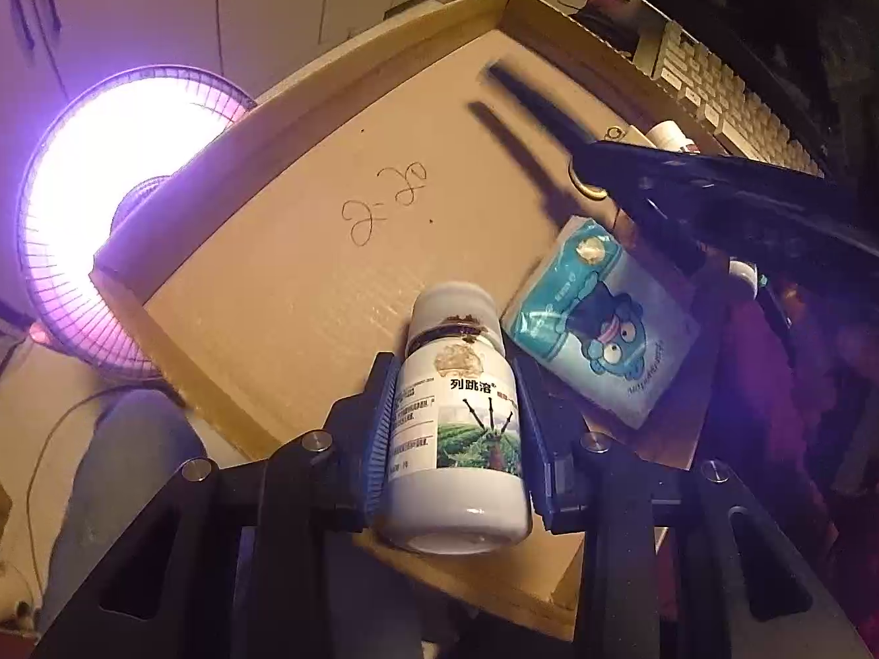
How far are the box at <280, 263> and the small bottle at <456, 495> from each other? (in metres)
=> Around 0.106m
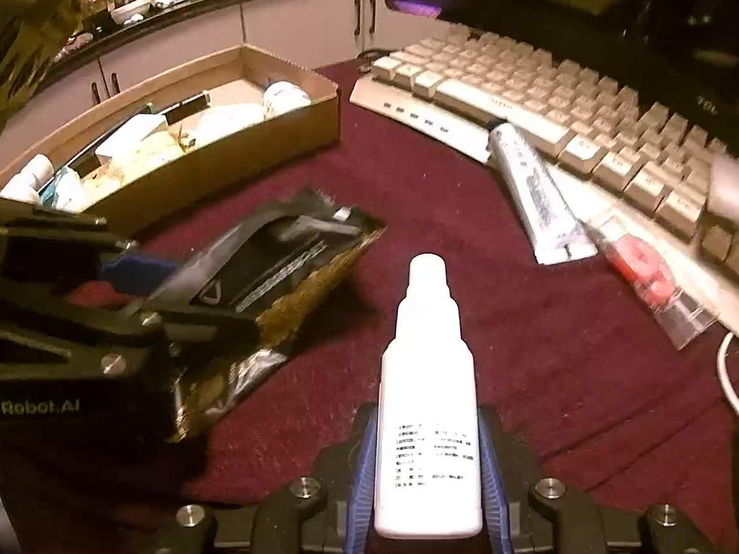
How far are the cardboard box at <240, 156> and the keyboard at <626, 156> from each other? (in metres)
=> Around 0.241m
